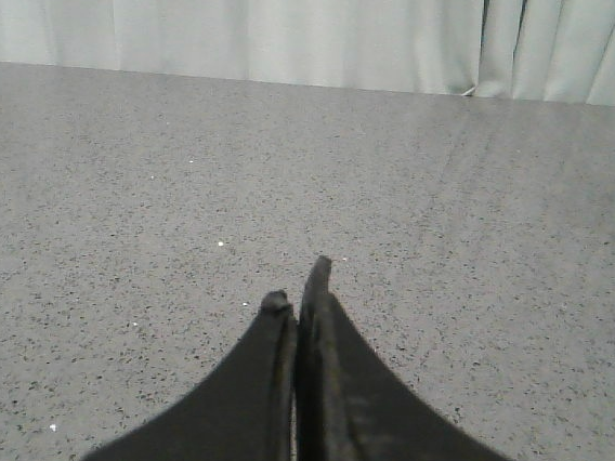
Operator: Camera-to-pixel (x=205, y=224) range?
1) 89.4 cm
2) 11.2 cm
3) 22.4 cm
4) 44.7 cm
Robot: 4
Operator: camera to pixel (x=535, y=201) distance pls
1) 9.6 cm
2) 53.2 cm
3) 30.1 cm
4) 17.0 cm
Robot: 2
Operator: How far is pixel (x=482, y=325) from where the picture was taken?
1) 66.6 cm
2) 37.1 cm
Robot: 2
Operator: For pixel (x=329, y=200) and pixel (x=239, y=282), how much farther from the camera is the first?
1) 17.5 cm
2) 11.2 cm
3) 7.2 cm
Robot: 2
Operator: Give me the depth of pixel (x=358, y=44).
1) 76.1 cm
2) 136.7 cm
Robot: 1
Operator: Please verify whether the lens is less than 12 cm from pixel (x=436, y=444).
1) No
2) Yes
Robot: 2
